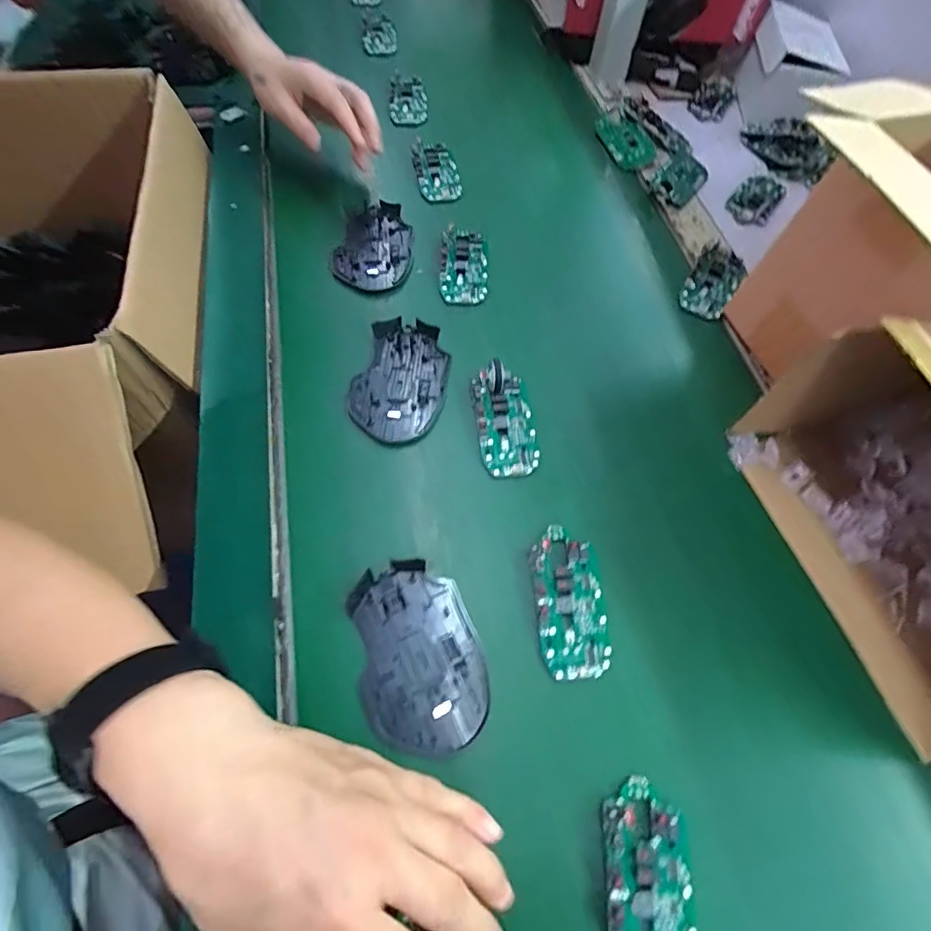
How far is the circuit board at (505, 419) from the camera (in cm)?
39.3
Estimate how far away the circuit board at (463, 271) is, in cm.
48.4
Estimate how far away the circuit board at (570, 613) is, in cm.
33.8
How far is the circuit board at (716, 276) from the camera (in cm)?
48.7
